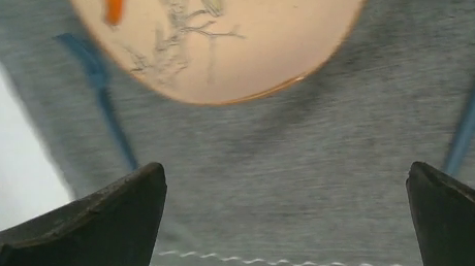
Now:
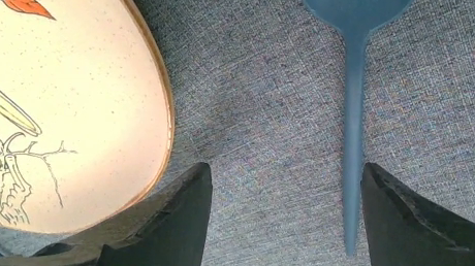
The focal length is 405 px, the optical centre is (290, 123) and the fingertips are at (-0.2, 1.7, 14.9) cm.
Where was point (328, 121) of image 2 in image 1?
[469, 62]
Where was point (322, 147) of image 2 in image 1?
[454, 86]
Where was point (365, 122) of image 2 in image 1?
out of view
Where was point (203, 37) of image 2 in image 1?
out of view
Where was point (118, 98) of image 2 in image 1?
out of view
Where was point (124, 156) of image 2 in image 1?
[284, 49]
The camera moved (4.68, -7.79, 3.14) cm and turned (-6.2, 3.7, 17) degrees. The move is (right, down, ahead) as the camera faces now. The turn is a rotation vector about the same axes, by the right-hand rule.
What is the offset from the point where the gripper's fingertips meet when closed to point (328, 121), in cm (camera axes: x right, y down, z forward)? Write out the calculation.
Same point in image 1: (469, 62)
Lens distortion: small
With the camera's turn undone = (469, 62) rotated by (6.2, -3.7, -17) degrees = (412, -28)
Disparity in y = -28 - 121 = -149 px
Pixels from centre = -28 - 123 = -151 px
Depth = (focal length × move down - pixels from centre × move ahead) / disparity = (405 × (-7.79) - (-151) × 3.14) / (-149) = (-3154.95 - (-474.14)) / (-149) = -2680.81 / (-149) = 18.0 cm
Right of the camera = (x - centre x) × depth / focal length = (328 - 290) × 18.0 / 405 = 1.7 cm
Down from the camera = (y - centre y) × depth / focal length = (121 - 123) × 18.0 / 405 = -0.1 cm
Offset = (right, down, depth) - fingertips = (1.7, -0.1, 18.0) - (-0.2, 1.7, 14.9) = (1.9, -1.8, 3.1) cm
Is that point where the fingertips would close? no
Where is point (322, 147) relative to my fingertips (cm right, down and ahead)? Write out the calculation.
Same point in image 1: (454, 86)
Lens distortion: small
With the camera's turn undone = (454, 86) rotated by (6.2, -3.7, -17) degrees = (404, 0)
Disparity in y = 0 - 147 = -147 px
Pixels from centre = 0 - 123 = -123 px
Depth = (focal length × move down - pixels from centre × move ahead) / disparity = (405 × (-7.79) - (-123) × 3.14) / (-147) = (-3154.95 - (-386.22)) / (-147) = -2768.73 / (-147) = 18.8 cm
Right of the camera = (x - centre x) × depth / focal length = (322 - 290) × 18.8 / 405 = 1.5 cm
Down from the camera = (y - centre y) × depth / focal length = (147 - 123) × 18.8 / 405 = 1.1 cm
Offset = (right, down, depth) - fingertips = (1.5, 1.1, 18.8) - (-0.2, 1.7, 14.9) = (1.7, -0.6, 3.9) cm
Is that point where the fingertips would close? no
